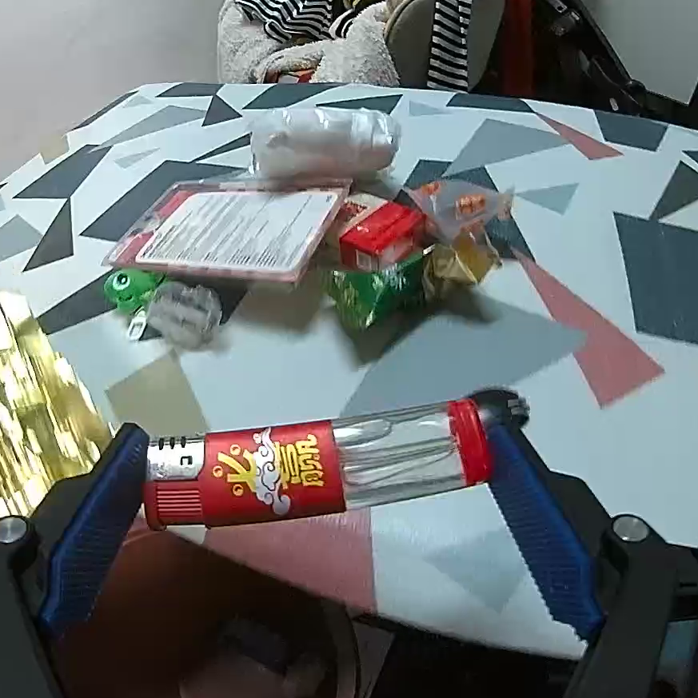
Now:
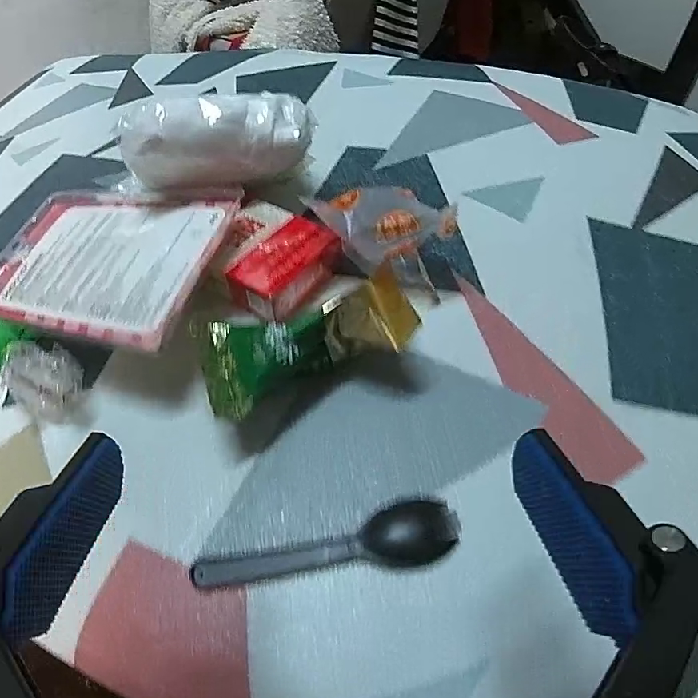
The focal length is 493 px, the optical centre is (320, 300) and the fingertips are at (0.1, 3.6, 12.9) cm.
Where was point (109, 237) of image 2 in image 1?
[239, 211]
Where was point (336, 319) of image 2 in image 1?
[431, 263]
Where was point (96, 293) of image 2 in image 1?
[234, 249]
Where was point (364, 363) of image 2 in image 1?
[448, 303]
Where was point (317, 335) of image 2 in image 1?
[417, 274]
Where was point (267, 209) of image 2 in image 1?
[366, 197]
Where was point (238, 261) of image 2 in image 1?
[348, 231]
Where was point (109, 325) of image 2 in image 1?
[250, 268]
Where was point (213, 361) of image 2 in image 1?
[336, 294]
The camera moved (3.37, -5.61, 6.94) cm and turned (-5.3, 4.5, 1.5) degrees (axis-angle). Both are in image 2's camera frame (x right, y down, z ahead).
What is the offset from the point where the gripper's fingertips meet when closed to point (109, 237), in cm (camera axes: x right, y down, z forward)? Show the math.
Match in image 1: (239, 211)
Lens distortion: too large to triangulate
Estimated depth ≈ 26.2 cm
Right of the camera ≈ -12.1 cm
Down from the camera ≈ -3.6 cm
From the fingertips = (right, down, depth) − fingertips = (-12.1, -3.6, 26.2) − (0.1, 3.6, 12.9) = (-12.2, -7.2, 13.3) cm
Is that point where the fingertips would close? no
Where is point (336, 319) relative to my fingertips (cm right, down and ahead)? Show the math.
Match in image 1: (431, 263)
Lens distortion: small
Corrected for the turn = (431, 263) rotated by (5.3, -4.5, -1.5) degrees = (390, 215)
Disparity in y = 215 − 319 = -104 px
Pixels from centre = 215 − 300 = -85 px
Depth = (focal length × move down − pixels from centre × move ahead) / disparity = (493 × (-5.61) − (-85) × 6.94) / (-104) = (-2765.73 − (-589.9)) / (-104) = -2175.83 / (-104) = 20.9 cm
Right of the camera = (x − centre x) × depth / focal length = (336 − 320) × 20.9 / 493 = 0.7 cm
Down from the camera = (y − centre y) × depth / focal length = (319 − 300) × 20.9 / 493 = 0.8 cm
From the fingertips = (right, down, depth) − fingertips = (0.7, 0.8, 20.9) − (0.1, 3.6, 12.9) = (0.6, -2.8, 8.0) cm
Is that point where the fingertips would close? no
